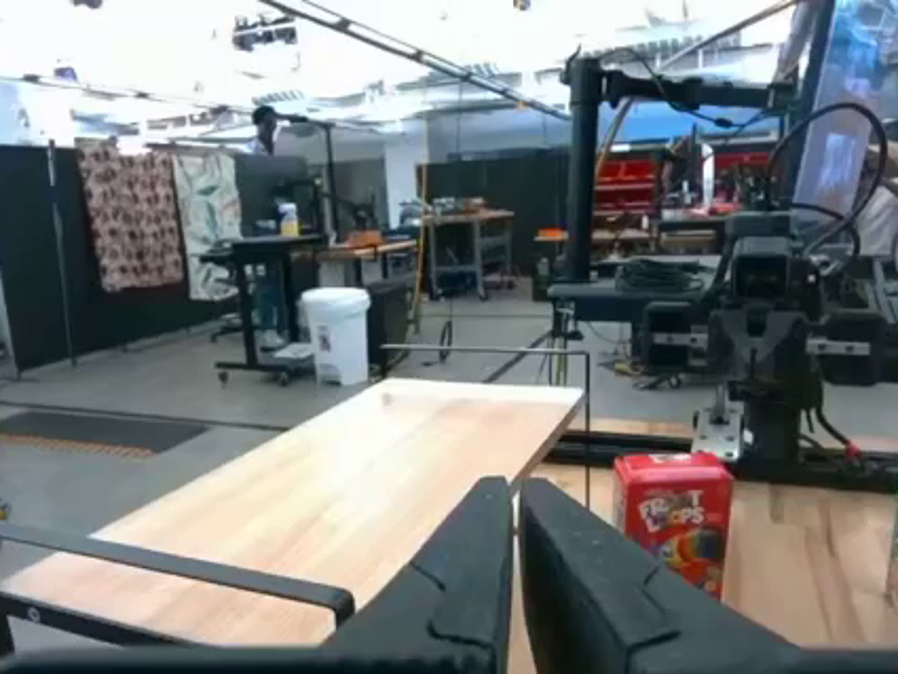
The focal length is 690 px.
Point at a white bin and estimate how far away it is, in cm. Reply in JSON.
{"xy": [334, 305], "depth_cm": 425.7}
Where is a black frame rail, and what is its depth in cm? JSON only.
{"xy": [3, 605], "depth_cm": 32.8}
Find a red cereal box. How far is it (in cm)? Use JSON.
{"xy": [672, 487], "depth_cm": 46.1}
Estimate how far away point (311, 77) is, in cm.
530.4
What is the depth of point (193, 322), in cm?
625.7
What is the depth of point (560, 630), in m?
0.078
